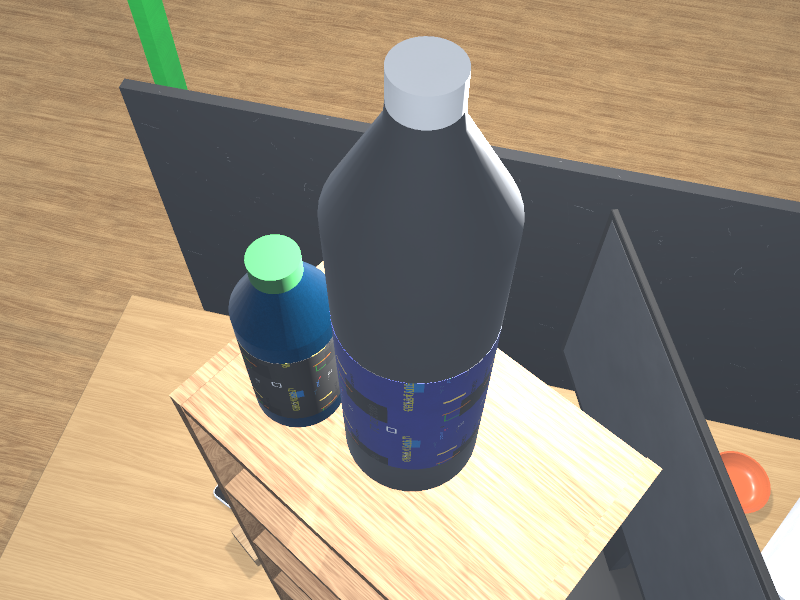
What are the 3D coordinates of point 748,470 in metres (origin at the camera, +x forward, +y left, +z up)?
(1.218, -0.526, -0.257)

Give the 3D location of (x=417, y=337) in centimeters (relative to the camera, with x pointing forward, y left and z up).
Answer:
(34.7, -0.8, -1.6)

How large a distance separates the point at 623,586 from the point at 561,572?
2.332ft

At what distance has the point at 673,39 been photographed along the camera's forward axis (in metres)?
2.850

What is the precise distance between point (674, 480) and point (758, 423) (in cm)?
88.2

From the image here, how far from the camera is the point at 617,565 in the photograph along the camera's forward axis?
1.115 metres

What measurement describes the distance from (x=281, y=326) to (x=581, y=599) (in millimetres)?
844

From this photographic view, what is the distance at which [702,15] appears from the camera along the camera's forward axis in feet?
9.581

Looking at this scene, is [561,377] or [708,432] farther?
[561,377]

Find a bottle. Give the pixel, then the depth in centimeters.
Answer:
[286, 333], 44.5 centimeters

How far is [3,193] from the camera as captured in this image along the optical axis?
2.459 metres

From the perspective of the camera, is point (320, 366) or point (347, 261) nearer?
point (347, 261)

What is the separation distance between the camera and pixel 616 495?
0.516m

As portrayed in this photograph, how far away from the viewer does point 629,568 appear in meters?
1.138

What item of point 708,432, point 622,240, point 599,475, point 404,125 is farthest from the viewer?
point 622,240

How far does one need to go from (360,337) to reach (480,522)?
19.9 centimetres

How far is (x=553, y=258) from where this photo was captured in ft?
4.339

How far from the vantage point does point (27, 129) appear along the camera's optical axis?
8.532 ft
